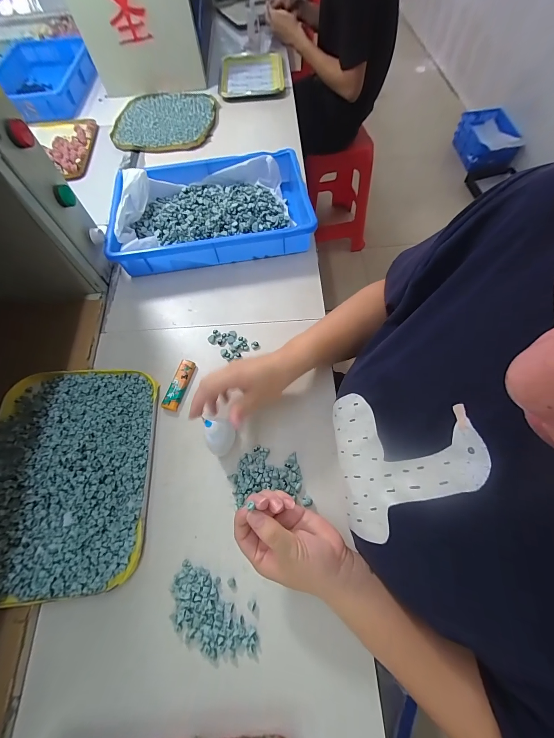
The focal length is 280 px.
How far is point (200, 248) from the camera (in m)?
0.520
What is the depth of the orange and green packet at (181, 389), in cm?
42.5
